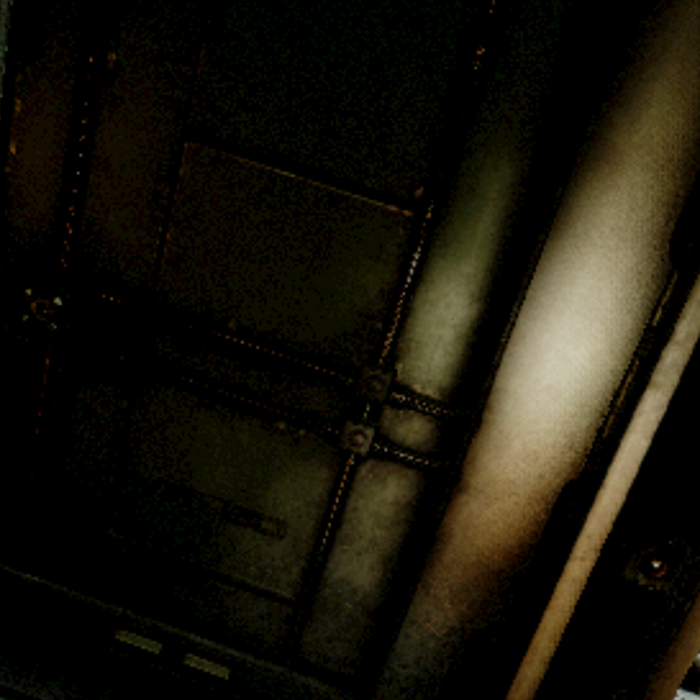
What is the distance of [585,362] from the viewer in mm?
1632

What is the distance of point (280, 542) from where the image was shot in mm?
1900

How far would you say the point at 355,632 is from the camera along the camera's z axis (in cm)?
193

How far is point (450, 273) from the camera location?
65.5 inches

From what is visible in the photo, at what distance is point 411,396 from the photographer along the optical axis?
1.75 meters

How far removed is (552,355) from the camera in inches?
64.6

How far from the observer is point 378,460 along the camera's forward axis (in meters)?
1.80

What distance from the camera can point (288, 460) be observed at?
72.4 inches

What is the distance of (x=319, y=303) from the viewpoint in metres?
1.73
